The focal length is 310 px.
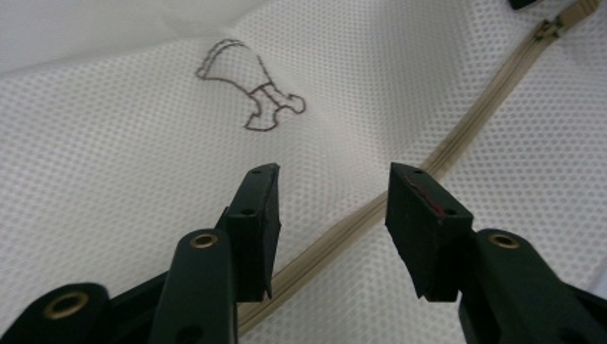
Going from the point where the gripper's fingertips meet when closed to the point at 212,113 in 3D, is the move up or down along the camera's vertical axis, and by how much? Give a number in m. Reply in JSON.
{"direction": "up", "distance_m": 0.041}

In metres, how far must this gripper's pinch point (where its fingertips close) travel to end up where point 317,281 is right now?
0.053

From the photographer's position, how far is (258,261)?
75 millimetres

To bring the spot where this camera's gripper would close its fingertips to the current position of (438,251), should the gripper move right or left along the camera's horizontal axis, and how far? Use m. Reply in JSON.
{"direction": "right", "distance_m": 0.019}

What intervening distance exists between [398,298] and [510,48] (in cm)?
16.8

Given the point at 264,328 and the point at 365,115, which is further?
the point at 365,115

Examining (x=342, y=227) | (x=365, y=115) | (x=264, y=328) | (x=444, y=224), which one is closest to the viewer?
(x=444, y=224)

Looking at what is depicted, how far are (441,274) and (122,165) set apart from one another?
158mm

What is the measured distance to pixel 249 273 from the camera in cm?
7.5

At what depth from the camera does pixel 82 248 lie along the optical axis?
13.7cm

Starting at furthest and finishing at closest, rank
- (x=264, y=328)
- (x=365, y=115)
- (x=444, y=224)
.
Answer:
(x=365, y=115) → (x=264, y=328) → (x=444, y=224)

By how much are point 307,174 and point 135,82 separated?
119mm

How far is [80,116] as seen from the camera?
17.0 centimetres

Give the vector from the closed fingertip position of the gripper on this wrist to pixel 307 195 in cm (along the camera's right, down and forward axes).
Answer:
(-0.8, 0.6, 5.3)

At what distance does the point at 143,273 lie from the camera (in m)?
0.128

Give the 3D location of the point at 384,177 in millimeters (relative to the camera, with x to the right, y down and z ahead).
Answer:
(48, 3, 181)

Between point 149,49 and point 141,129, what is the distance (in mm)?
62

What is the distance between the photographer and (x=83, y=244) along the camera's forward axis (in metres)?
0.138

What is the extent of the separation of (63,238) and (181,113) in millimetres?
87

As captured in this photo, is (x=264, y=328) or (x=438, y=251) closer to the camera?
(x=438, y=251)

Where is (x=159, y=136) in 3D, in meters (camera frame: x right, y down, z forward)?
(-0.080, -0.019, 0.174)

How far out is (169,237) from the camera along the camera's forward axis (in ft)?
0.473

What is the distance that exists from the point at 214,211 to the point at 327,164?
0.069 metres

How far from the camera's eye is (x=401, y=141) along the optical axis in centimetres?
19.7

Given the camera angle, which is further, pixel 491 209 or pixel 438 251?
pixel 491 209

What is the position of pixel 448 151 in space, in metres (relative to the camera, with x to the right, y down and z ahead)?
(0.089, -0.012, 0.188)

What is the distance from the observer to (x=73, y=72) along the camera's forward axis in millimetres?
181
